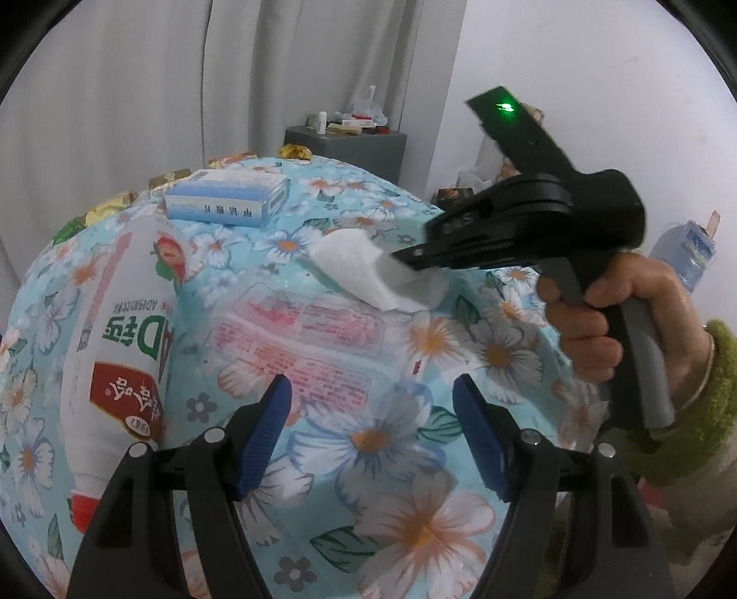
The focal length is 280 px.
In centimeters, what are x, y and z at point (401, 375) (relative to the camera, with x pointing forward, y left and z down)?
(16.2, -1.9, 3.9)

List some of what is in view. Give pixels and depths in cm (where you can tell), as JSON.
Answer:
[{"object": "blue-and-white box", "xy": [226, 197], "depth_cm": 24.0}, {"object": "white strawberry drink bottle", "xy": [124, 349]}, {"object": "clear plastic wrapper", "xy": [300, 341]}, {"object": "floral-covered tabletop", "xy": [400, 520], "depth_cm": 10.0}, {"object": "white tissue", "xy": [368, 272], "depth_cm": 19.4}]

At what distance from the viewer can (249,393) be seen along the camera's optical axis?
0.450 ft

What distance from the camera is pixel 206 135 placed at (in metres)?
0.801

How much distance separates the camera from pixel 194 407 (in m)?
0.122

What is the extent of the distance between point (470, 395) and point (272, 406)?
0.073m

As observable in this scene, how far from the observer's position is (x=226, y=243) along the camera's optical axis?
23.6cm

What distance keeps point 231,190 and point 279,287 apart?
0.136 m

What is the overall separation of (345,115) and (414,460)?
1.431 m

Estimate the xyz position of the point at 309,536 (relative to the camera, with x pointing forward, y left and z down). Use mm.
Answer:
(90, 25, 96)

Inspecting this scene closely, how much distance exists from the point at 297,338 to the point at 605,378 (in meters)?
0.179

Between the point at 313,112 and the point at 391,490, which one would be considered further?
the point at 313,112

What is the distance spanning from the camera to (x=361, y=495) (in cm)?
10.7

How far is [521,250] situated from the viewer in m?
0.118

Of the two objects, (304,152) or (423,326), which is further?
(304,152)

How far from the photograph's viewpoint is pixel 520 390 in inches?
6.19

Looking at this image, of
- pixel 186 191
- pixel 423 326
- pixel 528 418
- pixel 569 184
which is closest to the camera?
pixel 569 184

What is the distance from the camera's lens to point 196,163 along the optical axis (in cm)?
83.8
